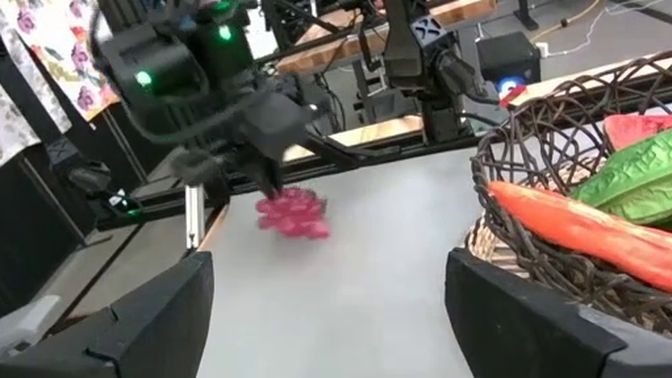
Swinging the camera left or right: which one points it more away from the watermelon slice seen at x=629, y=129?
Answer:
Left.
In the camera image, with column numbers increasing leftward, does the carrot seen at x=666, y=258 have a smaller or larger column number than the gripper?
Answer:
Smaller.
